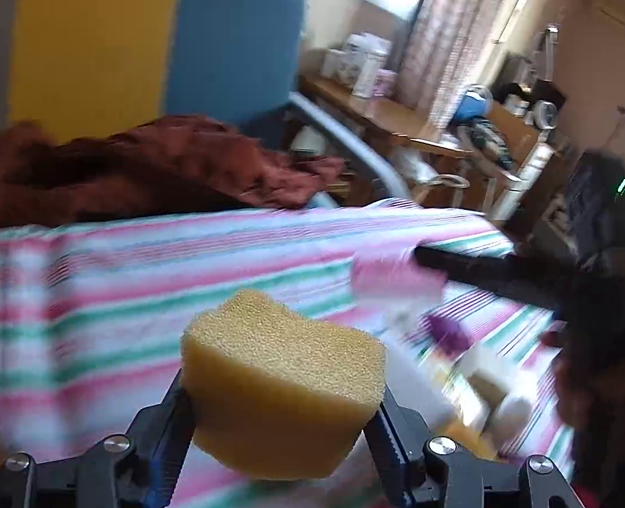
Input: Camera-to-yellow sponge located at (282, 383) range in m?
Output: 0.092 m.
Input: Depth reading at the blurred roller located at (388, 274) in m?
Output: 0.211 m.
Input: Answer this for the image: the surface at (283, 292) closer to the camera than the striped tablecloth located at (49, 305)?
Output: No.
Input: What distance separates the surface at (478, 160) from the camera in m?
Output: 1.650 m.
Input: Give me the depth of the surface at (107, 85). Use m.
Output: 0.641 m.
